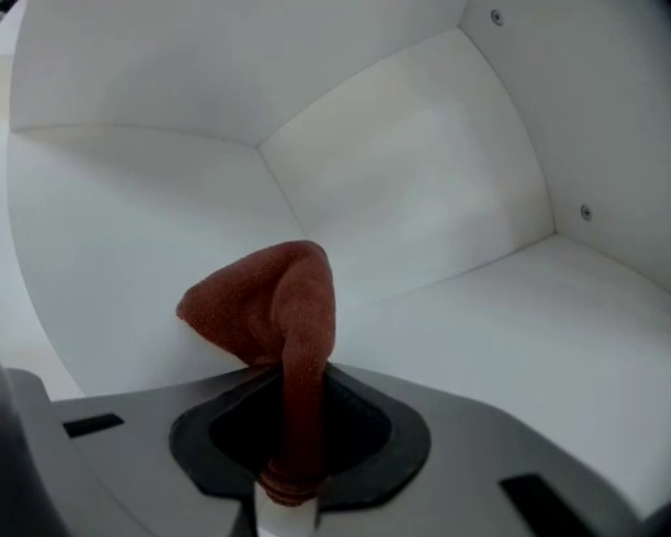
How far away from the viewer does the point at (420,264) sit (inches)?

9.0

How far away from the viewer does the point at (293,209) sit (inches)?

9.4

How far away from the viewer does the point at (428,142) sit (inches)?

6.9

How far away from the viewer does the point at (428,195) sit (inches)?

7.8

